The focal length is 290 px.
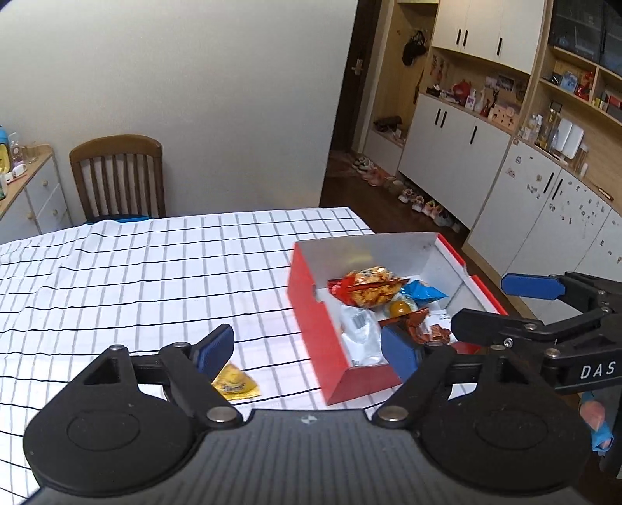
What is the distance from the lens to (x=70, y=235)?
18.94 inches

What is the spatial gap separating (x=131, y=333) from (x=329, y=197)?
2.095 metres

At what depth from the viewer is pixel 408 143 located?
7.782 ft

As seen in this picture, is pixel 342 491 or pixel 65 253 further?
pixel 65 253

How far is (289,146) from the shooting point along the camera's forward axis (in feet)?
4.154

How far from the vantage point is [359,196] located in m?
2.417

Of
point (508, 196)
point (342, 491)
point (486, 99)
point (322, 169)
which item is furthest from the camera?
point (486, 99)

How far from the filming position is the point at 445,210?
2.231 meters

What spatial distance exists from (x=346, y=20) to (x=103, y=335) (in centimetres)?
135.4

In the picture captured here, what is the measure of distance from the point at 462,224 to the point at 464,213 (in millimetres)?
183

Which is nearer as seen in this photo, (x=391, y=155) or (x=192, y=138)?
(x=192, y=138)

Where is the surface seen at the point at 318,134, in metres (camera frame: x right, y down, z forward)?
(0.050, -0.585, 1.275)

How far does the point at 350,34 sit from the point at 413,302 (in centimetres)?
116.3

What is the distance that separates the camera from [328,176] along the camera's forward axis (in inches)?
104.01

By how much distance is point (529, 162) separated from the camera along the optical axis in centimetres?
135.6

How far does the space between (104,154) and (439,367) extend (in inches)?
49.94

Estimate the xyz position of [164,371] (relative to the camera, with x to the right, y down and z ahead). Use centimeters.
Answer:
(-4.5, 3.6, 7.9)

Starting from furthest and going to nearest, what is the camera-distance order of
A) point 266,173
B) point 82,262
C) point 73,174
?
1. point 266,173
2. point 73,174
3. point 82,262

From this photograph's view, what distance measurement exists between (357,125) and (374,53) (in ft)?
2.839

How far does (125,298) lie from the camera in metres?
0.411

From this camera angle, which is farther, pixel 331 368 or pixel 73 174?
pixel 73 174

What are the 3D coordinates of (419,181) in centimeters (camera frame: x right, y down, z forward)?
(97.9, -67.6, 235.7)

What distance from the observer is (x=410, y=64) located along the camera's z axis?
2.381 meters
